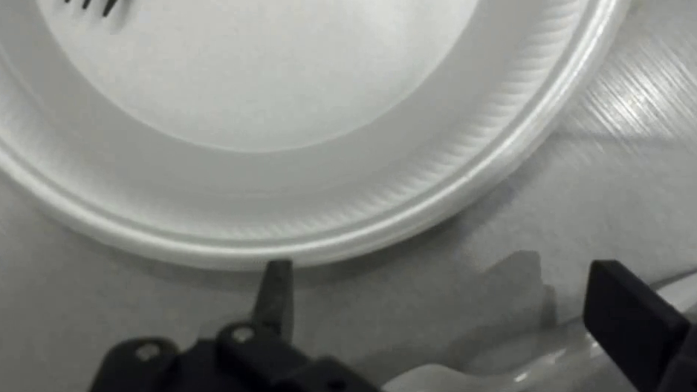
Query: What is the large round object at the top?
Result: It is a plate with a ridged rim.
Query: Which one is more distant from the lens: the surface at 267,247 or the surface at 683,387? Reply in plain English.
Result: Farther: the surface at 267,247
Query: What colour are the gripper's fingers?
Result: The gripper's fingers are black.
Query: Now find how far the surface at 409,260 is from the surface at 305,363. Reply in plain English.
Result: Approximately 0.09 m.
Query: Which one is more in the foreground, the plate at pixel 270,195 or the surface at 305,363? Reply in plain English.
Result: The surface at 305,363, it seems.
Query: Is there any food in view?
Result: No, there is no food in view.
